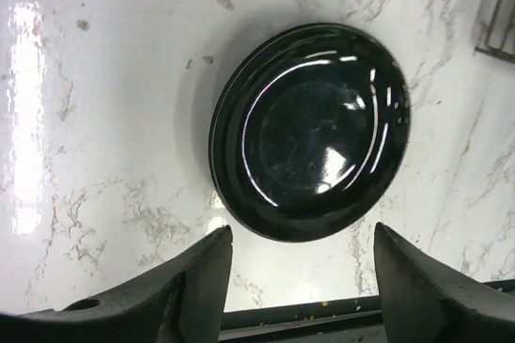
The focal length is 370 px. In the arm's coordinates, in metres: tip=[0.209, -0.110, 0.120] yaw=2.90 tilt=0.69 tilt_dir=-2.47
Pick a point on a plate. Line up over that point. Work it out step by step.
Plate: at (310, 131)
Going straight down, the gripper lands at: (234, 171)
Offset right in the image ≈ 0.056 m
Offset up in the image ≈ 0.019 m
Image right, in the arm's axes = (cos(yaw), sin(yaw)) = (cos(2.90), sin(2.90)) = (-0.971, 0.239)
Image up, in the arm's axes = (-sin(yaw), cos(yaw)) = (-0.239, -0.971)
Move = offset right × image right + offset up × image up = 0.056 × (-0.971, 0.239) + 0.019 × (-0.239, -0.971) = (-0.059, -0.005) m
New position = tip + move = (0.209, -0.110) + (-0.059, -0.005) = (0.150, -0.115) m
Length of the move = √((-0.059)² + (-0.005)²) = 0.059 m
Lined up before moving (within 0.02 m)? 0.059 ≥ 0.02, so no
